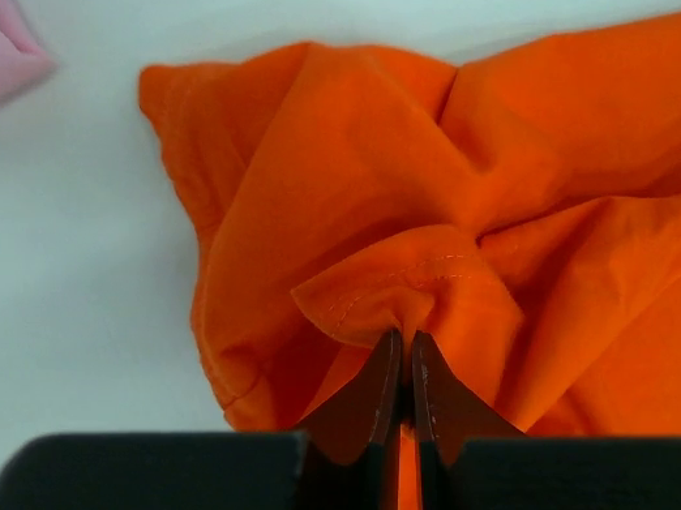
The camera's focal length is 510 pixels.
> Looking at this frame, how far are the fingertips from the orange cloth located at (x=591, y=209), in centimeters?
9.4 cm.
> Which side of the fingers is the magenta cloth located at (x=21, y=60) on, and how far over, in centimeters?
Left: 12.4 cm.
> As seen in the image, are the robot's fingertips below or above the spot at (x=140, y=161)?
Below.
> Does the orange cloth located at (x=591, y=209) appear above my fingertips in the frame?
Yes.
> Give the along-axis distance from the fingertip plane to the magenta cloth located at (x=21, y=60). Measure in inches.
3.0 in.
